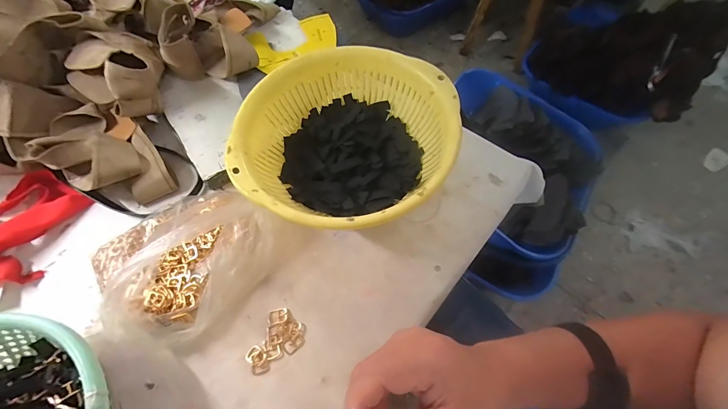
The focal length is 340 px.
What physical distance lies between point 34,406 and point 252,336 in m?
0.207

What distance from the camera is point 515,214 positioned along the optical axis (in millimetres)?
846

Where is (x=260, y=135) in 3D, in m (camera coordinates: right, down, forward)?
(-0.143, -0.095, 0.464)

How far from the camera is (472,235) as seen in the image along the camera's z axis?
46.8cm

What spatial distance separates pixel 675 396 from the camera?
26.6 cm

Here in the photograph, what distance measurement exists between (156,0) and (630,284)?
1295 mm

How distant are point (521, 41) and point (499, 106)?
31.3 centimetres

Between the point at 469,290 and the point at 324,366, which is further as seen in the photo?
the point at 469,290

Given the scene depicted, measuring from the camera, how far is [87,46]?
0.505 meters

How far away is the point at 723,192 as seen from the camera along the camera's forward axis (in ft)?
2.600

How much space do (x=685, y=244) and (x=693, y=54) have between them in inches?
20.84

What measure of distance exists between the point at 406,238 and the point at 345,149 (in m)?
0.151

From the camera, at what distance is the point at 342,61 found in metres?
0.494

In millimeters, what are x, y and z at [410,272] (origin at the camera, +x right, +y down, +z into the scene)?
(62, 91, 447)

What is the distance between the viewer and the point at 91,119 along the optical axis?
0.519 metres

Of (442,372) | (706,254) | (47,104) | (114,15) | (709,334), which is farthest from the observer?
(706,254)

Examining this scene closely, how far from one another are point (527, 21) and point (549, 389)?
1.177 metres

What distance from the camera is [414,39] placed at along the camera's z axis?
1.421 meters

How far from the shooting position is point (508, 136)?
0.893 meters

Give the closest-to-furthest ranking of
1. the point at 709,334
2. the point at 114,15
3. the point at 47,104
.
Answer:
the point at 709,334, the point at 47,104, the point at 114,15

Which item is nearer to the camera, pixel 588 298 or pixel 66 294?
pixel 66 294

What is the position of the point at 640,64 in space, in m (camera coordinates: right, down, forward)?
(0.630, -0.320, 0.767)

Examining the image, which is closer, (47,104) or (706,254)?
(47,104)
